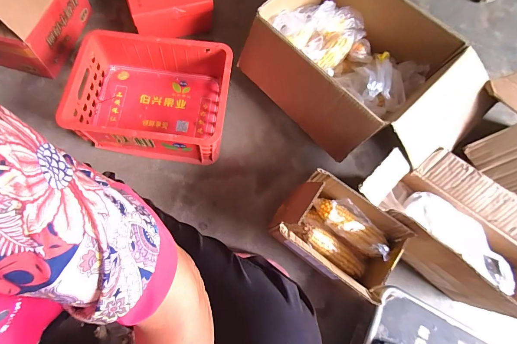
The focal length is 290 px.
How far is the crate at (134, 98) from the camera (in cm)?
72.4
